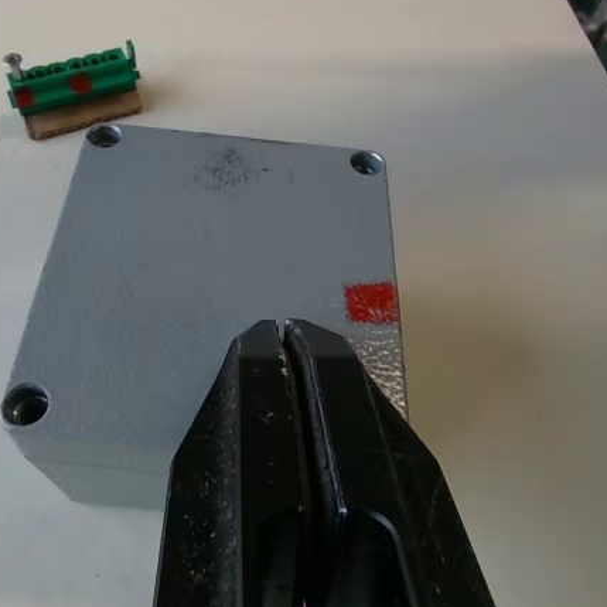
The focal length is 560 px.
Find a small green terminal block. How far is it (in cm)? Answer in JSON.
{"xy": [81, 78], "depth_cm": 20.3}
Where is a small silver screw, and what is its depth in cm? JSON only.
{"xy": [12, 60], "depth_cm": 19.4}
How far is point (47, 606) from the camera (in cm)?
12.6
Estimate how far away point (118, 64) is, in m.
0.205
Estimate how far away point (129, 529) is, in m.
0.137
